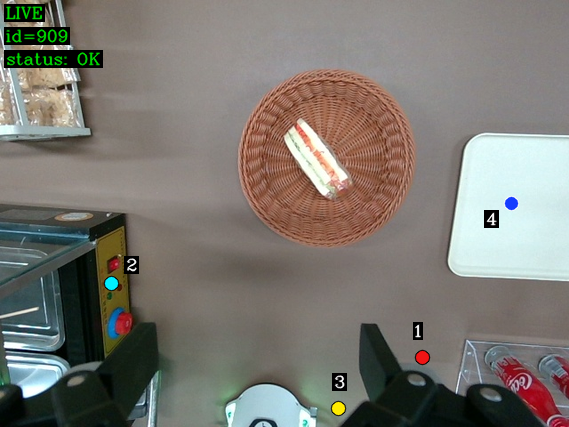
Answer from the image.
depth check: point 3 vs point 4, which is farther Point 3.
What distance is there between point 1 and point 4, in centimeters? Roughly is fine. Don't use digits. Thirty-five centimetres.
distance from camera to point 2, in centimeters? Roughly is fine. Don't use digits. Sixty-four centimetres.
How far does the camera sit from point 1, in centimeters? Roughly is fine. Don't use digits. Seventy-one centimetres.
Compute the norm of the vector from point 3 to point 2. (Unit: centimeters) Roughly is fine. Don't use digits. Fifty-four centimetres.
